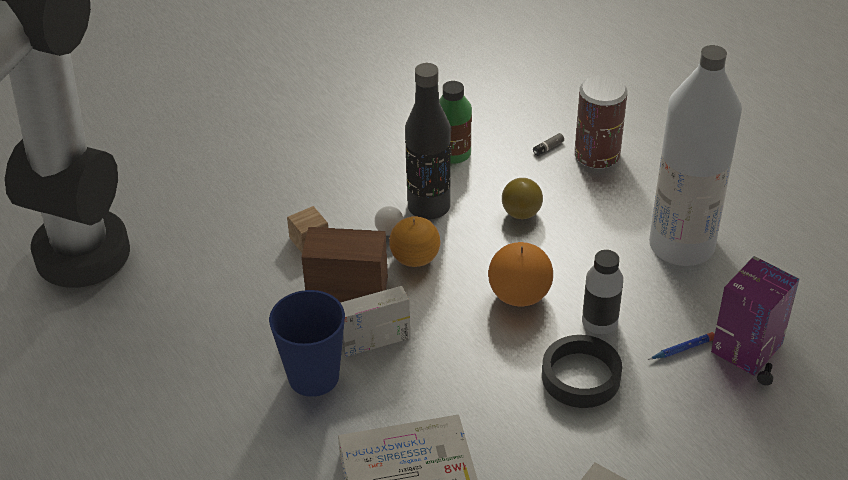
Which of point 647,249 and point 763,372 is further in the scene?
point 647,249

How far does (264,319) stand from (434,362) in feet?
0.75

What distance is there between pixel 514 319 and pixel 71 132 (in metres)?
0.59

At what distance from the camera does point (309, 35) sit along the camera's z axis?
2.12m

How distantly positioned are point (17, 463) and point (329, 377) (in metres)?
0.37

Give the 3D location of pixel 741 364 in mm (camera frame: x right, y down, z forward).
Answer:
(386, 151, 1597)

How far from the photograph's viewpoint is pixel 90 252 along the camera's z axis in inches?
67.61

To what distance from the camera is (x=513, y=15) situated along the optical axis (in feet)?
7.07

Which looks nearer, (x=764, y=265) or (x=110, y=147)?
(x=764, y=265)

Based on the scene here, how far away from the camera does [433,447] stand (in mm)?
1481

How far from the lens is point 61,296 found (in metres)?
1.71

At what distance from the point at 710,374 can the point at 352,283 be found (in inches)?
17.94

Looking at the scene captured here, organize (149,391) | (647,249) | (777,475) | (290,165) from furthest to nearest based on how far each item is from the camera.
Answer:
(290,165) > (647,249) > (149,391) > (777,475)

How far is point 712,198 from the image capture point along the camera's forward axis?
1.65 m

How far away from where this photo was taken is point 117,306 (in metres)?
1.70

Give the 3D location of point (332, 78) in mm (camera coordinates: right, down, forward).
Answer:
(-142, -250, 2039)

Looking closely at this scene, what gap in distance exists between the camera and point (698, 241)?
1702mm

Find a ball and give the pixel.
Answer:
(387,219)
